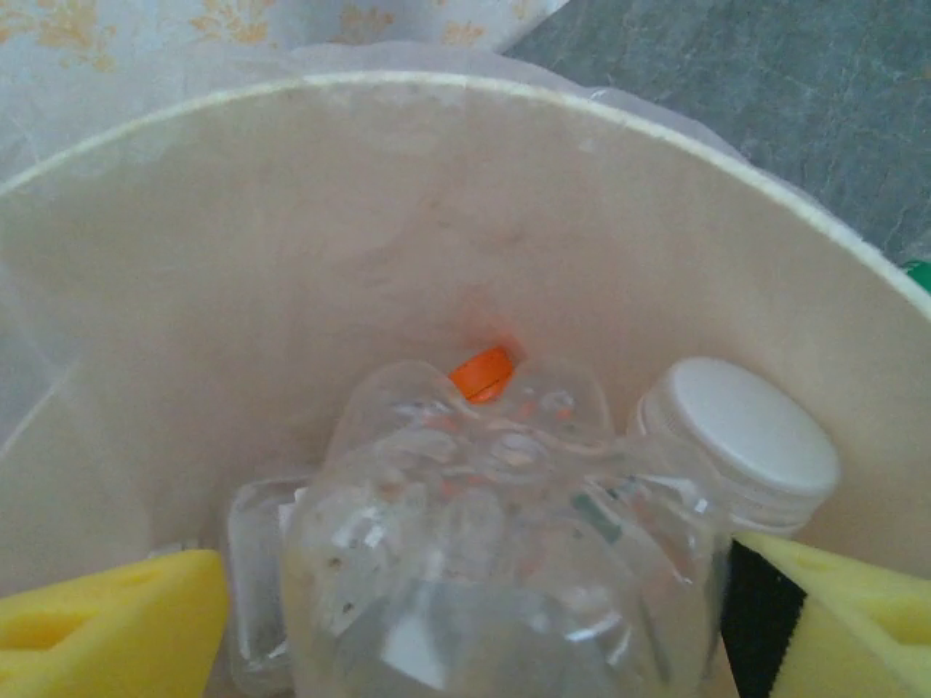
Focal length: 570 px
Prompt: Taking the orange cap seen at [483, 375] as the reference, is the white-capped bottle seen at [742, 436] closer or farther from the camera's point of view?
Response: closer

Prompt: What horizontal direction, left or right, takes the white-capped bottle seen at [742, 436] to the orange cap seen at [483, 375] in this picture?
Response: left

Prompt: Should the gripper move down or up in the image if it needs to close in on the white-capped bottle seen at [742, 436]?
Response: up

